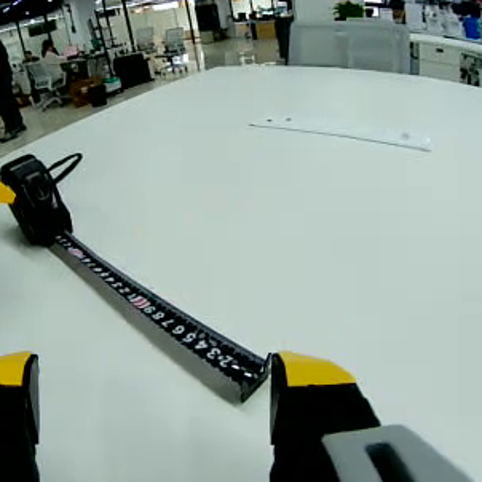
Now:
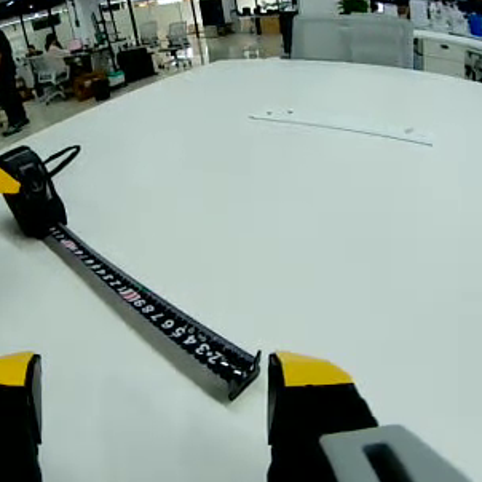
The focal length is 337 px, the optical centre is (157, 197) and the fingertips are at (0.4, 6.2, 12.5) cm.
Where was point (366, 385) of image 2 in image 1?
[367, 384]
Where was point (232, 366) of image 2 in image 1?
[242, 369]
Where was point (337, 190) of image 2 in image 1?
[337, 197]
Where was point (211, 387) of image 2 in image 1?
[222, 388]
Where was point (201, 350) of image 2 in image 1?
[213, 354]
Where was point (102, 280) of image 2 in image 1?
[112, 287]
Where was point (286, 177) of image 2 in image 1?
[287, 185]
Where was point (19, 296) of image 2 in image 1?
[25, 302]
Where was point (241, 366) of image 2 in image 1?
[252, 369]
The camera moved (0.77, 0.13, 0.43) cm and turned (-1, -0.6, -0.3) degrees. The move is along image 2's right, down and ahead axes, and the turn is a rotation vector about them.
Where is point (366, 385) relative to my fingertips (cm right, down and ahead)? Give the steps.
Match in image 1: (367, 384)
Lens distortion: too large to triangulate
Depth by eye ≈ 13.5 cm
Right of the camera ≈ 11.3 cm
Down from the camera ≈ 10.2 cm
Offset = (right, down, depth) − fingertips = (11.3, 10.2, 13.5) − (0.4, 6.2, 12.5) = (10.9, 4.0, 1.0) cm
Between the fingers? no
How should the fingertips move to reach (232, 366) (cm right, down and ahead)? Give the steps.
Match in image 1: (242, 369)
Lens distortion: too large to triangulate
Depth by eye ≈ 15.8 cm
Right of the camera ≈ 3.9 cm
Down from the camera ≈ 8.9 cm
Offset = (right, down, depth) − fingertips = (3.9, 8.9, 15.8) − (0.4, 6.2, 12.5) = (3.5, 2.7, 3.3) cm
Between the fingers? no
